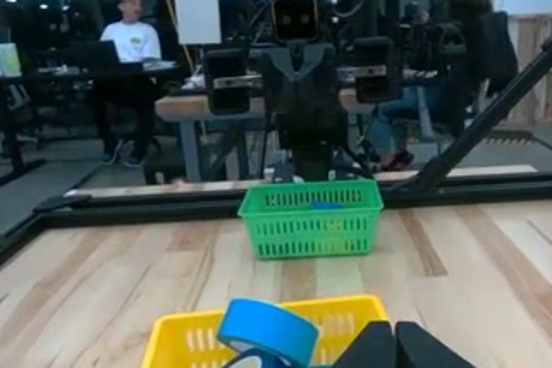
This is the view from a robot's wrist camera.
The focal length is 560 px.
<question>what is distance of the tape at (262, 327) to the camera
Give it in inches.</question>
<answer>About 13.0 in</answer>
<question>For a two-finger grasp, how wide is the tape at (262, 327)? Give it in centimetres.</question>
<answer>About 2.7 cm</answer>
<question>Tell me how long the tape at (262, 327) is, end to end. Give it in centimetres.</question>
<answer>About 5.7 cm</answer>
